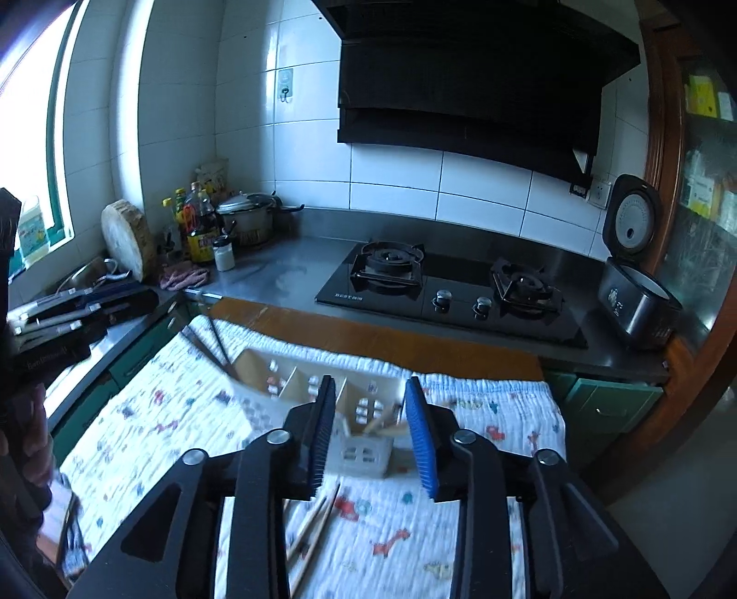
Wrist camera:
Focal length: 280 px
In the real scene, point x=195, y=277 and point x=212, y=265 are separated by 5.4 inches, point to point.
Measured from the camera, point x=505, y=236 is 36.6 inches away.
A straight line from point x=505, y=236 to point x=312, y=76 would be 37.5 inches long.
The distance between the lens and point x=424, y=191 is 37.3 inches.
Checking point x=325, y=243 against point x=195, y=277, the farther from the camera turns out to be point x=325, y=243.
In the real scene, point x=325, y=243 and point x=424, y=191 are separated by 16.5 inches, point to point.
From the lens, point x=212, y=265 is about 34.8 inches away.
